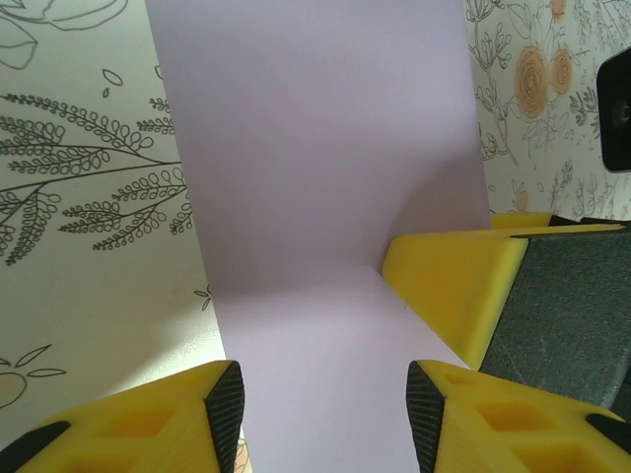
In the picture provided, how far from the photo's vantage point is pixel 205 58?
4.00 inches

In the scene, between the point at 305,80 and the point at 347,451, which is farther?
the point at 347,451

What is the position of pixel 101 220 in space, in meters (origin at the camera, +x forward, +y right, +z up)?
(0.091, -0.052, 0.004)

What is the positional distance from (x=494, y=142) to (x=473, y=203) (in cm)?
3.6

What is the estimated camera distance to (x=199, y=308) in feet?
0.36

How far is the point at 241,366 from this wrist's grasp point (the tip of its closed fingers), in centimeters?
3.6

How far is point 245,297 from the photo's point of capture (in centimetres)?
11.7

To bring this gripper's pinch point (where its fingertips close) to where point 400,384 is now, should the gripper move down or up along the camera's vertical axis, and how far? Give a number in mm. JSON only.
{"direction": "down", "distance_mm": 30}

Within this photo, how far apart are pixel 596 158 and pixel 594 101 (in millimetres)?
43

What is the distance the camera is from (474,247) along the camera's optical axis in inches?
3.91

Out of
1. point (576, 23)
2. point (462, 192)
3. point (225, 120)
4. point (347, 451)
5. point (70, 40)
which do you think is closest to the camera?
point (70, 40)

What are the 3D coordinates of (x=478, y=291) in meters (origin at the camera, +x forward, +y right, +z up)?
(0.095, 0.040, -0.013)

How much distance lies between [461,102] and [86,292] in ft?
0.53

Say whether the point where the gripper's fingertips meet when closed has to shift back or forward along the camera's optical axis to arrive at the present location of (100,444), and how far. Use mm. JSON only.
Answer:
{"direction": "back", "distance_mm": 36}

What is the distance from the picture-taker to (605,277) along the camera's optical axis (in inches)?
3.55

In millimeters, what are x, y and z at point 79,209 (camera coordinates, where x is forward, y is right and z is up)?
(88, -55, 6)

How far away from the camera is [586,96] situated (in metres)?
0.26

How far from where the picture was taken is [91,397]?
0.09 meters

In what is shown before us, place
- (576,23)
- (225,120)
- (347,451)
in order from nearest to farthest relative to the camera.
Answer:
(225,120) → (347,451) → (576,23)

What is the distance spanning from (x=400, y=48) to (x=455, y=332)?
0.350 feet

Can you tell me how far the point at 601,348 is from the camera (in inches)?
3.64

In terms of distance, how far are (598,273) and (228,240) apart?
95 millimetres

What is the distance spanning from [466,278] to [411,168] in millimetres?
68

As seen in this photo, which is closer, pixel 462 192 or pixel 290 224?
pixel 290 224

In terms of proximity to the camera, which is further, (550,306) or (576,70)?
(576,70)

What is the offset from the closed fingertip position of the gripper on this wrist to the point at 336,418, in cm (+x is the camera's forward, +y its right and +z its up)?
(5.2, 0.5, -3.5)

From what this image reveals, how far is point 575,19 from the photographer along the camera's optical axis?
23.8cm
